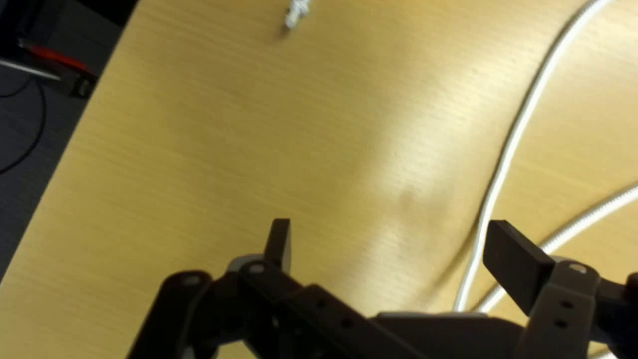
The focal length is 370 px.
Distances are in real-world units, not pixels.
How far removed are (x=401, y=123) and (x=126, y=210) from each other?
0.205 meters

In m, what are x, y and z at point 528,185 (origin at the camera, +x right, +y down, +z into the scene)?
(0.141, 0.003, 0.249)

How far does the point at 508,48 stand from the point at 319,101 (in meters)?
0.130

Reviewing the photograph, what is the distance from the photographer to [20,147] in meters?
1.179

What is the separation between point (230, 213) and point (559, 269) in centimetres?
20.1

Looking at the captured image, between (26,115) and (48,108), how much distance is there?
8.0 centimetres

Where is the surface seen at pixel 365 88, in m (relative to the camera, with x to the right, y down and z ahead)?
(0.031, -0.064, 0.250)

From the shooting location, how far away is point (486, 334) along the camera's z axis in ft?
0.293

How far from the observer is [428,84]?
0.247 metres

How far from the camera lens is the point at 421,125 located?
0.249 metres

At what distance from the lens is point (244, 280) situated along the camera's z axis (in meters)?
0.109

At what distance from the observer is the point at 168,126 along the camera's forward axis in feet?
0.846

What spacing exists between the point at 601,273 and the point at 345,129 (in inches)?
7.94

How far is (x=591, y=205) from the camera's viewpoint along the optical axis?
0.811ft

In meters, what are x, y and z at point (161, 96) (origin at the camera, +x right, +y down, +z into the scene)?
(-0.112, -0.060, 0.257)

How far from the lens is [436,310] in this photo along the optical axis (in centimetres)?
25.8

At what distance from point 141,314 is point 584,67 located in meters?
0.353

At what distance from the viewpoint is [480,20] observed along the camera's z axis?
0.243 meters
